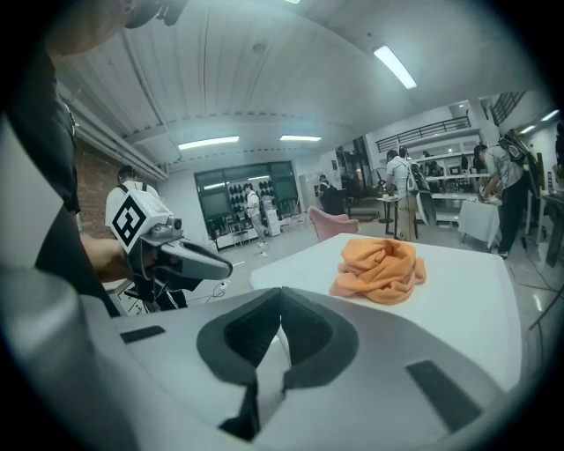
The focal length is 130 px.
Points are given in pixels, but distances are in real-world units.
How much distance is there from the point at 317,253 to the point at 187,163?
14.603 ft

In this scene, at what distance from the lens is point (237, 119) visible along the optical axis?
207.5cm

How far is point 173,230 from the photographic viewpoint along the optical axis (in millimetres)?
187

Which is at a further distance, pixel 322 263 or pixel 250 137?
pixel 250 137

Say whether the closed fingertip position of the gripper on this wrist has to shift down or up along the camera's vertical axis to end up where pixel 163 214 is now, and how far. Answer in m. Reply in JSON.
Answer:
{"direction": "up", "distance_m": 0.068}

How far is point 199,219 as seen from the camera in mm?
3618

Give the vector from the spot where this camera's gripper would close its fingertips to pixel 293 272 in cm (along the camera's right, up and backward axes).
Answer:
(5.4, -13.8, -39.1)

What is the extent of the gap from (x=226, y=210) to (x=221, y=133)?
7.661 ft

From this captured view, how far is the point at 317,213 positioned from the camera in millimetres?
1888

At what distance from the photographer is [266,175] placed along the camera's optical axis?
4.614 metres

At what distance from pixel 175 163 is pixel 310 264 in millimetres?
4543

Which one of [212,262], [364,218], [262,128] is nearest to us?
[212,262]

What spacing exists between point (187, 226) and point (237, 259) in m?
1.986

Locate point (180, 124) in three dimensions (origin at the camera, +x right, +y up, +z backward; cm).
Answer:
(-176.2, 173.4, -166.6)

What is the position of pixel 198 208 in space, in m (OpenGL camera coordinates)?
(-2.451, 0.455, -3.590)

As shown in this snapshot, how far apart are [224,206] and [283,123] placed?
9.685 feet

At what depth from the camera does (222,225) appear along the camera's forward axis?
4.069m

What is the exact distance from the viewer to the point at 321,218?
1.864m

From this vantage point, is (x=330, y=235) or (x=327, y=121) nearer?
(x=330, y=235)

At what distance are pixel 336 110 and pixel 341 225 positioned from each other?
2.649 m

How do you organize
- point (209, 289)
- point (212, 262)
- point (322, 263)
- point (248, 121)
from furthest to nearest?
point (248, 121), point (209, 289), point (322, 263), point (212, 262)

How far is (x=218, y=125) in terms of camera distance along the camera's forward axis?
208.4 centimetres

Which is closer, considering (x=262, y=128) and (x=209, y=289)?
(x=209, y=289)

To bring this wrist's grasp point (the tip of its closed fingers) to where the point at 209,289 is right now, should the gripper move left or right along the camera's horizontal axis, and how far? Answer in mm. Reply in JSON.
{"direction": "left", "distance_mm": 1079}

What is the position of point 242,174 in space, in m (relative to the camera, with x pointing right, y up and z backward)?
(-1.303, 1.667, -4.303)

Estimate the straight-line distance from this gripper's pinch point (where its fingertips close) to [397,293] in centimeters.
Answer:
31.2

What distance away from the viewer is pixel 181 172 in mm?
3235
